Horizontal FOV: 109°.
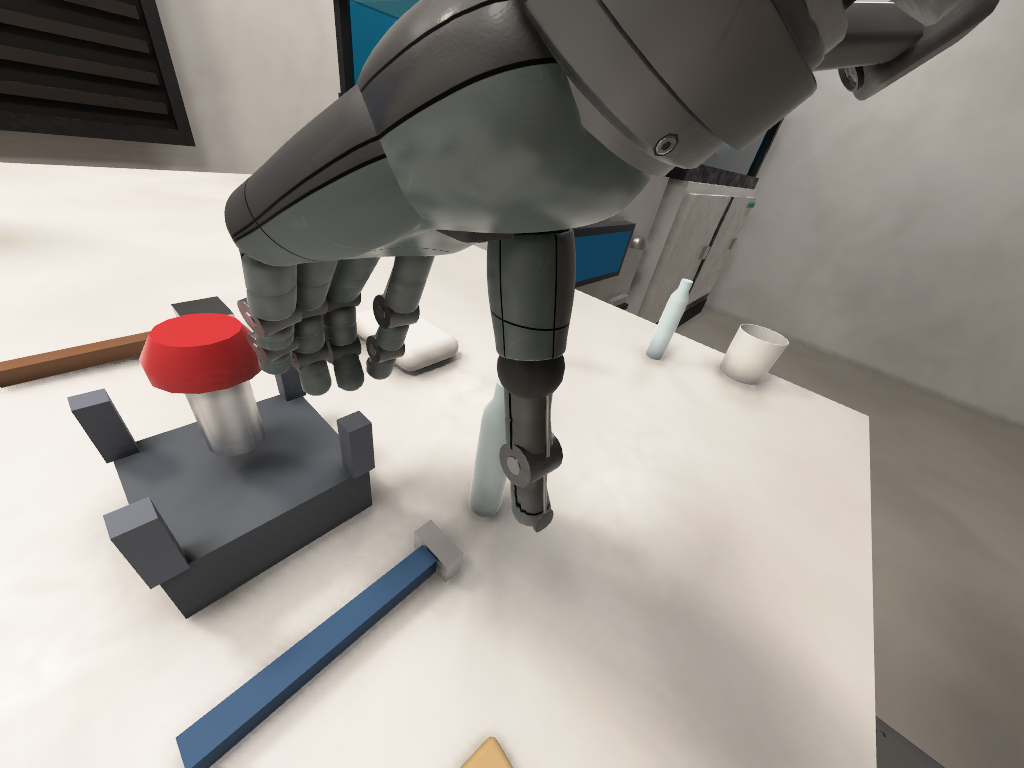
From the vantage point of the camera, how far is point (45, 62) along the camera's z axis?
55.04 inches

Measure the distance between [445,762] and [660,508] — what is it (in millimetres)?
247

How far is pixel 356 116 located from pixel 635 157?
0.05 m

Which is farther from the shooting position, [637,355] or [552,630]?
[637,355]

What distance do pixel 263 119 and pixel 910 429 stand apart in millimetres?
4289

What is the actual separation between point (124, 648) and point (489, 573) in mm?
208

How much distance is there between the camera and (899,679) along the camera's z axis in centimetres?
105.3

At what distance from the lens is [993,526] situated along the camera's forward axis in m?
1.66

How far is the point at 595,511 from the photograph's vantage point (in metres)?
0.33

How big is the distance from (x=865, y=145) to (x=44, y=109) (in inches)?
180.96

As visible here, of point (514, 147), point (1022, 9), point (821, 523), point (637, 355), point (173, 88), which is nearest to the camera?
point (514, 147)

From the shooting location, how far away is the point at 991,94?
2197 mm

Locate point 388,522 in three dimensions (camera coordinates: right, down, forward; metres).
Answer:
(-0.097, 0.109, 0.285)

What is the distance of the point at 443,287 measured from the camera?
0.70 metres

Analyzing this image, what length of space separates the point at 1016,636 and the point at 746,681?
1.96 m

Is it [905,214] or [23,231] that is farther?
[905,214]

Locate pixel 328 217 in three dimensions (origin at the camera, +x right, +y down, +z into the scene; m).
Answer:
(-0.040, -0.037, 0.080)

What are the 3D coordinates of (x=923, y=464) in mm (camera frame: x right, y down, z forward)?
(2251, 440, 1983)

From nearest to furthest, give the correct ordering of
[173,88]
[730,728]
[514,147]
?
[514,147] → [730,728] → [173,88]

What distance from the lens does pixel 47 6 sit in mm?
1365

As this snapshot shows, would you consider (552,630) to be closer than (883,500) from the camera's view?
Yes

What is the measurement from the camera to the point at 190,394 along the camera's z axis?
0.678 ft

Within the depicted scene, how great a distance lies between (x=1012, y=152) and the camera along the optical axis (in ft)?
7.27
